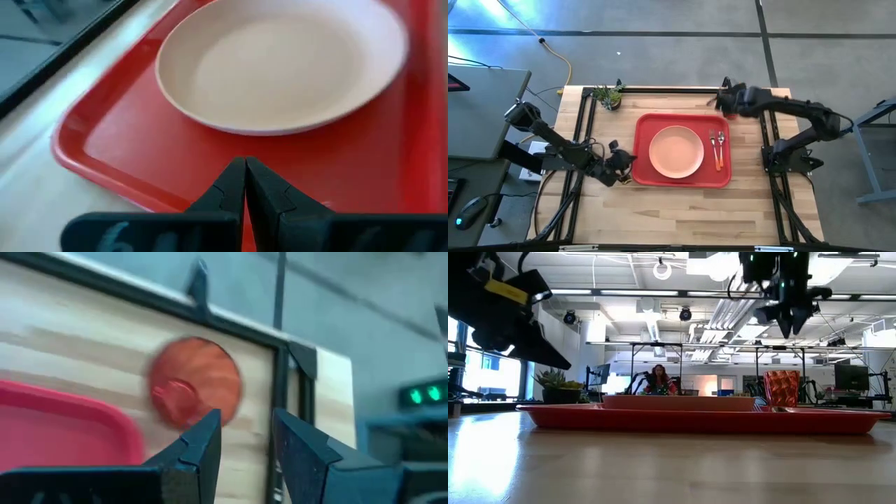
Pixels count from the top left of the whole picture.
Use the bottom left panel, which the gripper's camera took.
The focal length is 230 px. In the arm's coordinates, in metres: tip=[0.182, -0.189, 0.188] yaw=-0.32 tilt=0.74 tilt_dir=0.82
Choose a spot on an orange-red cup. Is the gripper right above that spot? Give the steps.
Orange-red cup: pixel (195, 389)
Where the gripper would land: (176, 437)
Offset right in the image ~ 0.019 m
Offset up in the image ~ 0.065 m
Image right, in the arm's axes = (cos(yaw), sin(yaw)) = (cos(-0.32), sin(-0.32)) = (0.949, -0.315)
Image up, in the arm's axes = (-sin(yaw), cos(yaw)) = (0.315, 0.949)
Move = offset right * image right + offset up * image up = 0.019 * (0.949, -0.315) + 0.065 * (0.315, 0.949) = (0.039, 0.056) m
New position = tip + move = (0.182, -0.189) + (0.039, 0.056) = (0.221, -0.133) m
Distance to move = sqrt(0.039**2 + 0.056**2) = 0.068 m
Lined up (within 0.02 m)? 0.068 >= 0.02, so no
